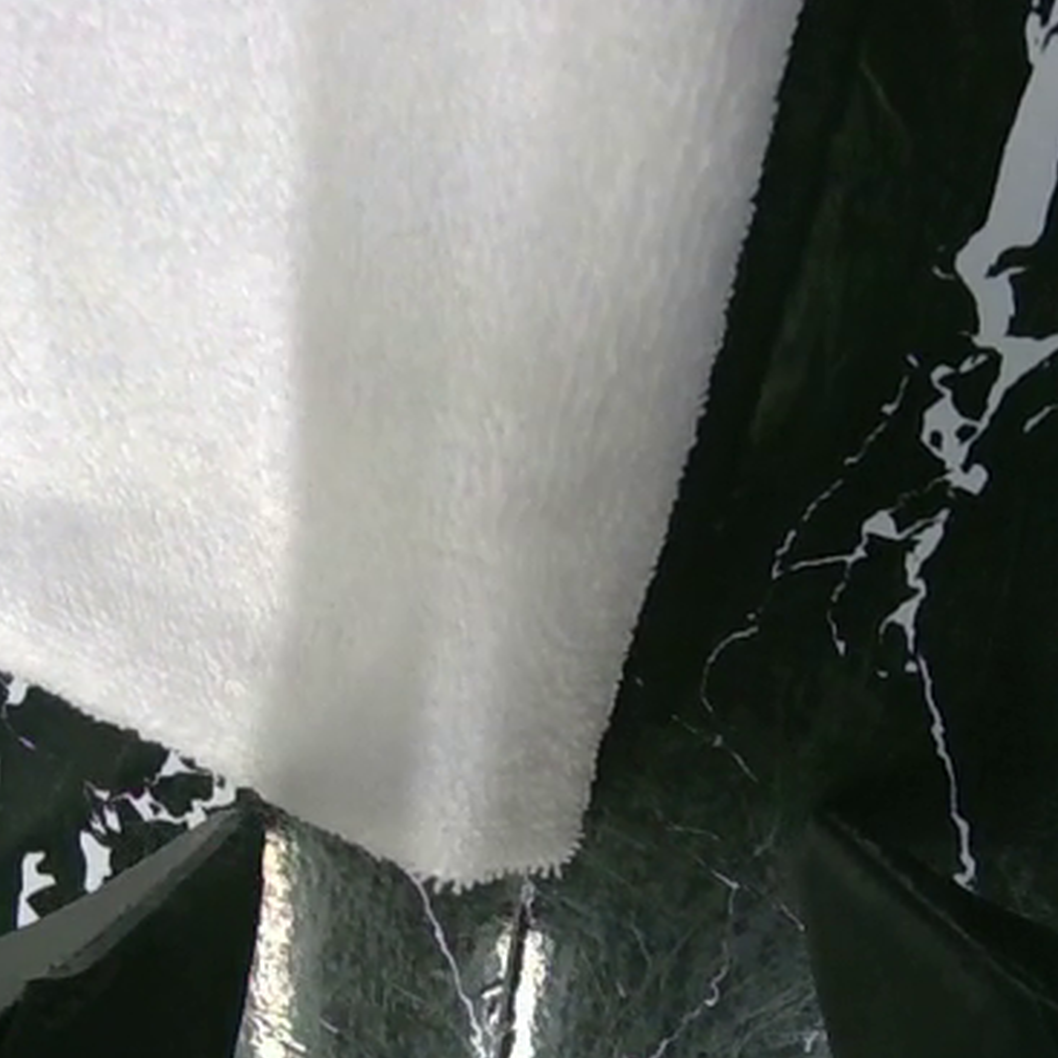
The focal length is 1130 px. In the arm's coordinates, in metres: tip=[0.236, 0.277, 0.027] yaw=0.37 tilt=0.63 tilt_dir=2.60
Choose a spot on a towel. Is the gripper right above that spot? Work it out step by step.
Towel: pixel (226, 358)
Spot straight below the gripper: (528, 842)
Error right in the image ~ -0.044 m
Error up in the image ~ 0.060 m
Image right, in the arm's axes = (cos(yaw), sin(yaw)) = (cos(0.37), sin(0.37)) = (0.932, 0.362)
Image up, in the arm's axes = (-sin(yaw), cos(yaw)) = (-0.362, 0.932)
Move = error right * image right + error up * image up = -0.044 * (0.932, 0.362) + 0.060 * (-0.362, 0.932) = (-0.063, 0.040) m
Target = tip + move = (0.236, 0.277) + (-0.063, 0.040) = (0.173, 0.317) m
Distance to move = sqrt((-0.063)**2 + 0.040**2) = 0.075 m
Lined up (within 0.02 m)? 0.075 >= 0.02, so no
